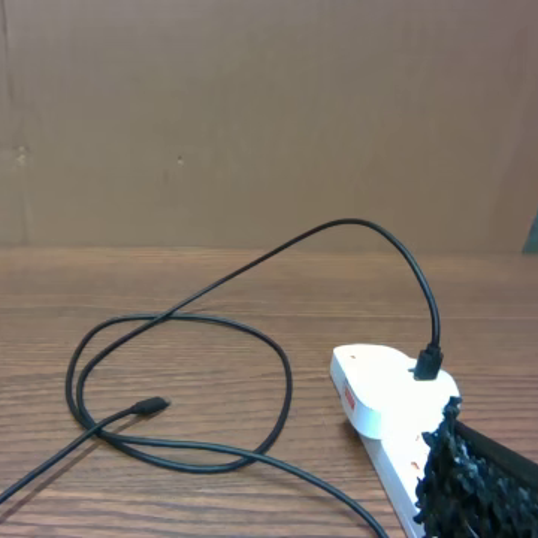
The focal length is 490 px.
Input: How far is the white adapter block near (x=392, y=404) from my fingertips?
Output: ~242 mm
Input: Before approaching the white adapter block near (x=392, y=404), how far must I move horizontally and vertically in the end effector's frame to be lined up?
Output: 119 mm to the right; 130 mm down
